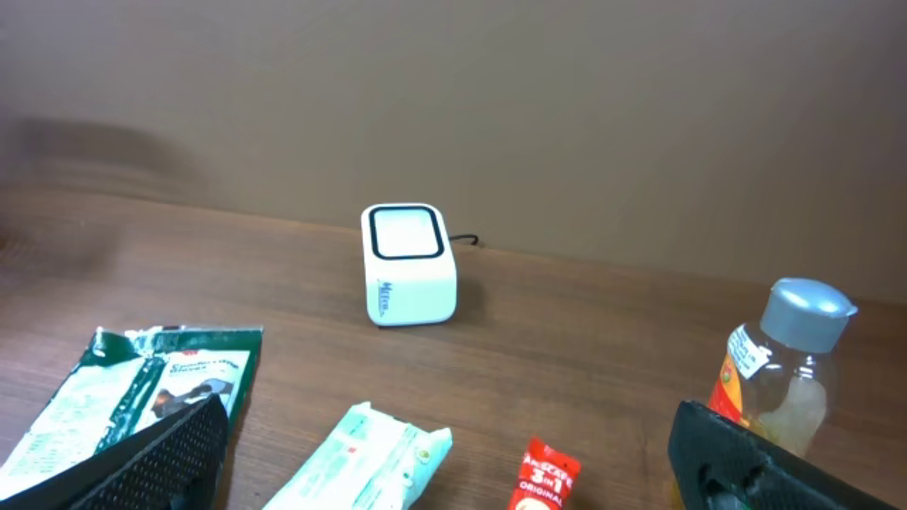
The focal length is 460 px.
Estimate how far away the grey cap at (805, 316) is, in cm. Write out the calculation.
Physical span ≈ 3.3 cm
Edge pixels: (790, 346), (822, 284)
Apparent span = √((822 − 790)² + (346 − 284)²) = 70 px
Distance from the camera = focal length × physical span / apparent span = 460 × 3.3 / 70 = 21.7 cm
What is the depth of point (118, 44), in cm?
64.5
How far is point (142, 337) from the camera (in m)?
0.405
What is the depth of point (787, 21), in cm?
46.3
